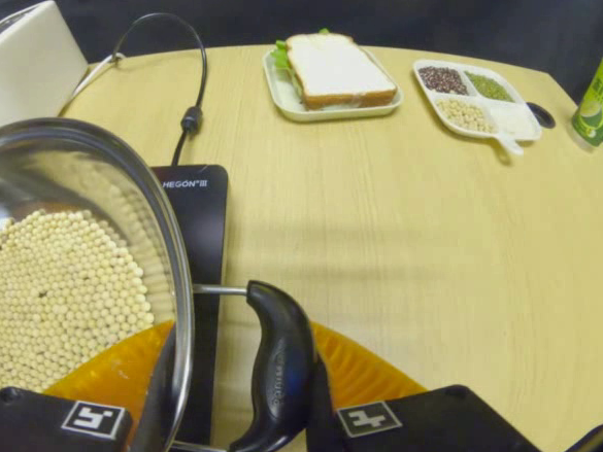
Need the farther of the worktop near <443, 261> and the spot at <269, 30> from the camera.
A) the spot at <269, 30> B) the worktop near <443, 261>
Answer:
A) the spot at <269, 30>
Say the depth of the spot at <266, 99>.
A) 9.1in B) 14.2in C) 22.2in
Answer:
B) 14.2in
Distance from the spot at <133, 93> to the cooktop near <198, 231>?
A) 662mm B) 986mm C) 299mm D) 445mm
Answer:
C) 299mm
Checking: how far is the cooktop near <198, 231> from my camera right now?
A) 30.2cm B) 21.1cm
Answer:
B) 21.1cm
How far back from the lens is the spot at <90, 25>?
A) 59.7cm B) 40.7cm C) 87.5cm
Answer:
B) 40.7cm
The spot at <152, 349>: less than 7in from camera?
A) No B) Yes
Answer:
B) Yes
